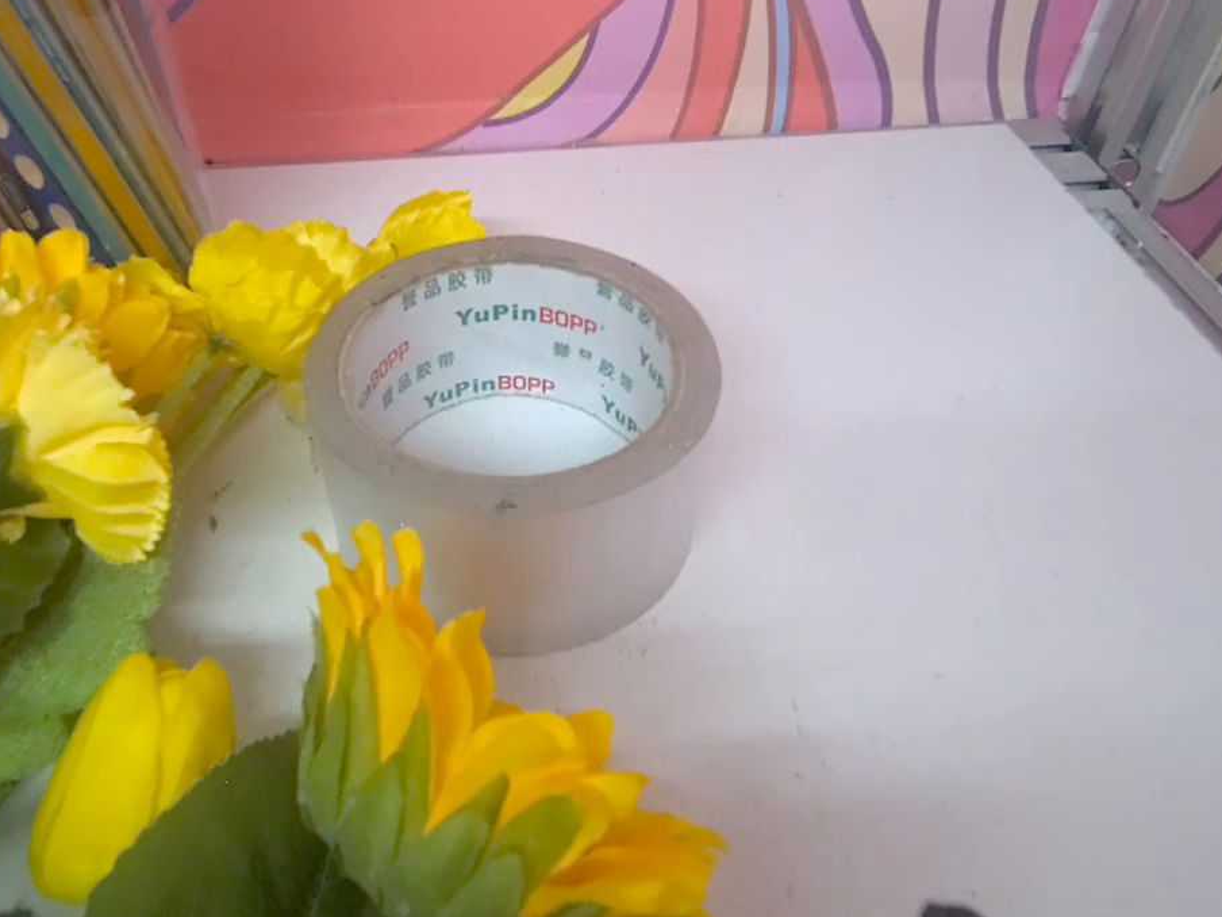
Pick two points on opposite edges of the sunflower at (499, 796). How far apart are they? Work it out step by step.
True size ≈ 4.1 cm
Opposite edges: (381, 915), (585, 711)
Size in the image = √((585 - 381)² + (915 - 711)²) = 288 px
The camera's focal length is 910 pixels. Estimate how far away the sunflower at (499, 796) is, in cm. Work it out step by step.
Distance = focal length · true size / size in the image = 910 · 4.1 / 288 = 13.0 cm
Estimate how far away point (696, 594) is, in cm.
22.5
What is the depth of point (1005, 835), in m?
0.18
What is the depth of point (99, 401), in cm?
17.5
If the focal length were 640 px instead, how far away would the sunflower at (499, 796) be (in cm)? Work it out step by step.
Distance = focal length · true size / size in the image = 640 · 4.1 / 288 = 9.1 cm
